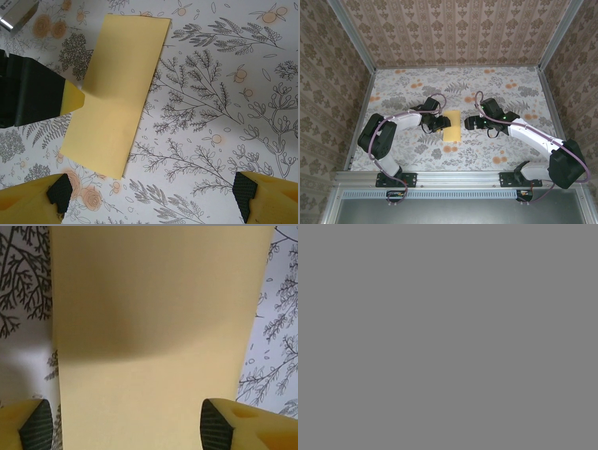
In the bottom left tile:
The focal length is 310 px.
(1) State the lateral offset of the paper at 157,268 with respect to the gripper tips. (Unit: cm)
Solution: right: 1.1
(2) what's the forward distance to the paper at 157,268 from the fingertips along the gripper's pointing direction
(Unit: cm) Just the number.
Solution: 3.3
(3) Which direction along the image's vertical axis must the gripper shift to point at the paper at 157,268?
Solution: up
